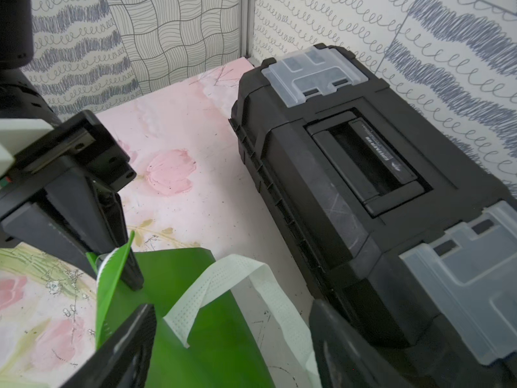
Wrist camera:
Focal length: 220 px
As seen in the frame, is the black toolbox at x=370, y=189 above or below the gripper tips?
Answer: above
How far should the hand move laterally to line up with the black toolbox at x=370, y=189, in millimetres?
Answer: right 141 millimetres
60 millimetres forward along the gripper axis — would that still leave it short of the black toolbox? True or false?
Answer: true
